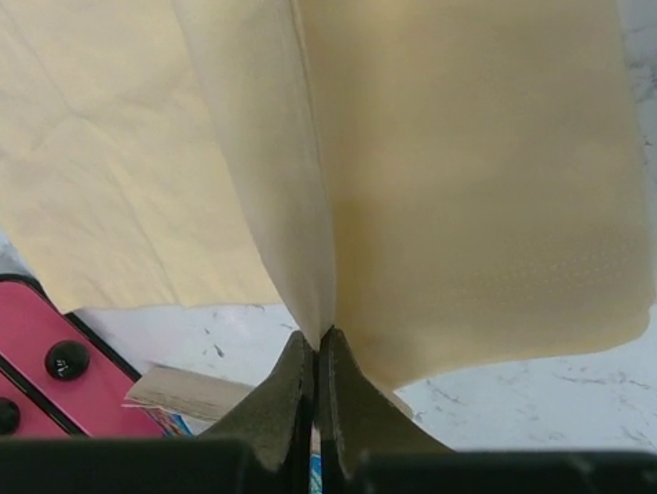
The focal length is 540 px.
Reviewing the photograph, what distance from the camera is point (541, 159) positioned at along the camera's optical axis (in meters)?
0.15

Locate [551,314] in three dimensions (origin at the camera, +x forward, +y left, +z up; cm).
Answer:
(17.2, -7.1, -2.2)

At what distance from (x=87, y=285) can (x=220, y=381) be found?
11.5 centimetres

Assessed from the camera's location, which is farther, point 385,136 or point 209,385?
point 209,385

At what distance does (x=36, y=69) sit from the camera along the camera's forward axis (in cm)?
26.4

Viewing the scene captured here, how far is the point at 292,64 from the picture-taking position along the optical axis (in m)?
0.15

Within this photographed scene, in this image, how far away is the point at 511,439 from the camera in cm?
22.7

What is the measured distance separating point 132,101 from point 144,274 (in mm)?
116

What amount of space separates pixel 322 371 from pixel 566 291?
0.309 ft

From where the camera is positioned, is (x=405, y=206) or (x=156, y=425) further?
(x=156, y=425)

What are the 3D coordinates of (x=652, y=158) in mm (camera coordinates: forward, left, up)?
(138, -82, 22)

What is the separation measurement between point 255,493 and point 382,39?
0.14m

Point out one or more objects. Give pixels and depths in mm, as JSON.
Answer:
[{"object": "fabric", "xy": [455, 144], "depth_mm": 156}]

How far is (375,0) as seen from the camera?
0.15 meters

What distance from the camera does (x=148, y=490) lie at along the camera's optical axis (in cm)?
3.1

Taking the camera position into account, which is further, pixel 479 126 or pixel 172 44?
pixel 172 44

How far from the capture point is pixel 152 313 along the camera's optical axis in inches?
13.75

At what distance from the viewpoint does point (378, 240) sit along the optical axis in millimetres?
177
